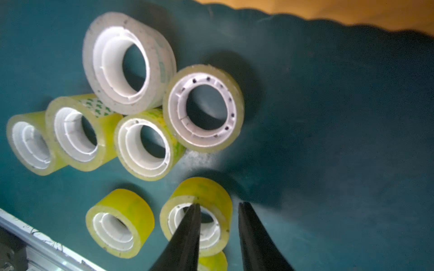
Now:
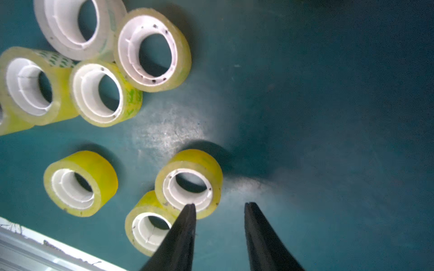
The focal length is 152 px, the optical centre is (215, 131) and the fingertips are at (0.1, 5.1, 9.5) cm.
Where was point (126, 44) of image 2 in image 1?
[176, 98]
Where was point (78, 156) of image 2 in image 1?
[118, 197]
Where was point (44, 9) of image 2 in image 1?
[93, 62]
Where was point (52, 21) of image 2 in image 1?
[100, 73]
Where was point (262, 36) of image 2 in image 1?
[340, 89]
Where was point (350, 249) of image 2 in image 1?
out of view
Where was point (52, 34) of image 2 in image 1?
[99, 87]
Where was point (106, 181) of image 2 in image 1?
[144, 224]
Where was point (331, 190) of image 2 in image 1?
out of view
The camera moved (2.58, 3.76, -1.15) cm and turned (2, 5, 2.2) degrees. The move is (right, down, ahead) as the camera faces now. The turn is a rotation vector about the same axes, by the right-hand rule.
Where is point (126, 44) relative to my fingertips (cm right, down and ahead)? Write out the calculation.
Same point in image 1: (176, 98)
Lens distortion: small
Without the rotation = (176, 98) rotated by (-2, -5, -2.2) degrees = (161, 105)
Disparity in y = 105 - 44 = 61 px
Pixels from centre = 105 - 131 = -26 px
Depth = (focal length × move down - pixels from centre × move ahead) / disparity = (152 × 3.76 - (-26) × (-1.15)) / 61 = (571.52 - 29.9) / 61 = 541.62 / 61 = 8.9 cm
Right of the camera ≈ -5.2 cm
Down from the camera ≈ -4.8 cm
Offset = (right, down, depth) - fingertips = (-5.2, -4.8, 8.9) - (0.1, 5.1, 9.5) = (-5.3, -9.9, -0.6) cm
Would closing now pinch that exact spot? no
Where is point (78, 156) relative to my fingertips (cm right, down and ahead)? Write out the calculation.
Same point in image 1: (118, 197)
Lens distortion: small
Without the rotation = (118, 197) rotated by (-2, -5, -2.2) degrees = (99, 212)
Disparity in y = 212 - 156 = 56 px
Pixels from centre = 212 - 131 = 81 px
Depth = (focal length × move down - pixels from centre × move ahead) / disparity = (152 × 3.76 - 81 × (-1.15)) / 56 = (571.52 - (-93.15)) / 56 = 664.67 / 56 = 11.9 cm
Right of the camera ≈ -10.7 cm
Down from the camera ≈ 1.8 cm
Offset = (right, down, depth) - fingertips = (-10.7, 1.8, 11.9) - (0.1, 5.1, 9.5) = (-10.8, -3.3, 2.4) cm
Would closing now pinch that exact spot? no
